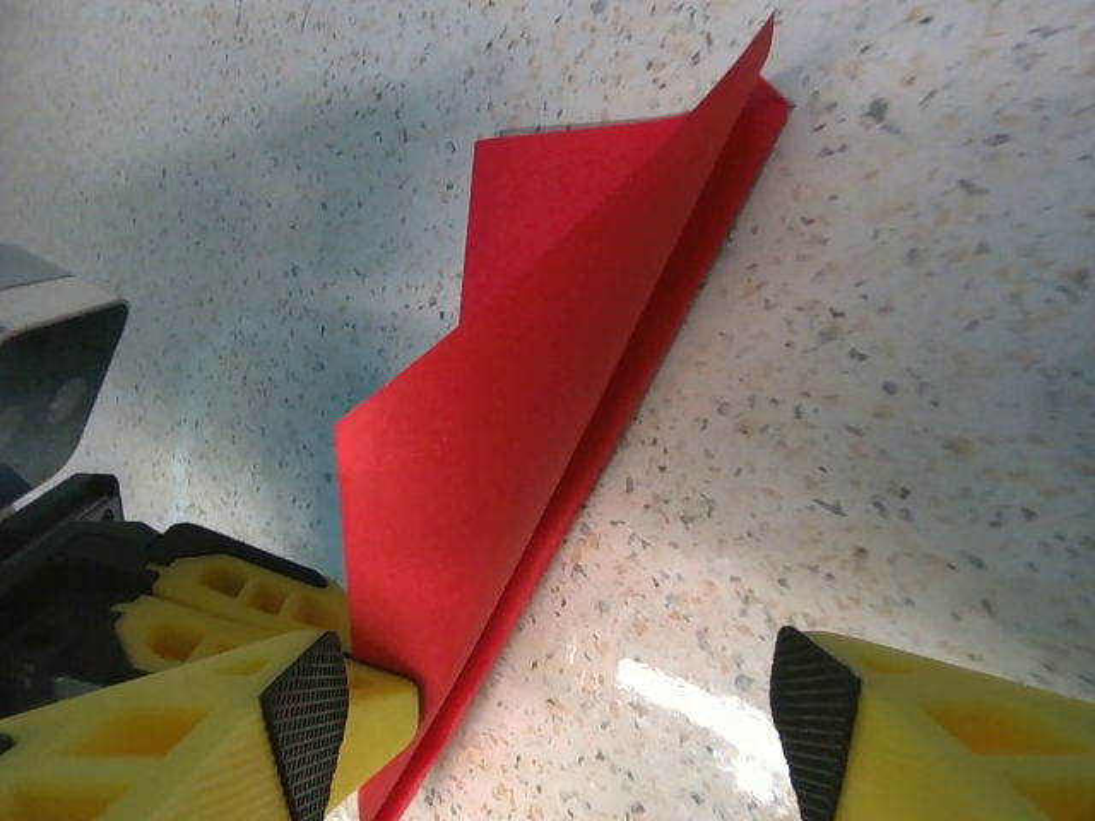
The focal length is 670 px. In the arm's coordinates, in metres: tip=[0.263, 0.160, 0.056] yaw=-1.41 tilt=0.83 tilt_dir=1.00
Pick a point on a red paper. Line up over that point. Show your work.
Red paper: pixel (473, 460)
Going straight down, the gripper lands at: (718, 604)
Gap right in the picture ≈ -0.031 m
Gap up in the picture ≈ 0.028 m
Picture right, in the arm's axes = (cos(yaw), sin(yaw)) = (cos(-1.41), sin(-1.41)) = (0.160, -0.987)
Picture up, in the arm's axes = (-sin(yaw), cos(yaw)) = (0.987, 0.160)
Move = gap right × picture right + gap up × picture up = -0.031 × (0.160, -0.987) + 0.028 × (0.987, 0.160) = (0.023, 0.035) m
Target = tip + move = (0.263, 0.160) + (0.023, 0.035) = (0.286, 0.195) m
Distance to move = √(0.023² + 0.035²) = 0.042 m
Lined up before moving (within 0.02 m)? 0.042 ≥ 0.02, so no
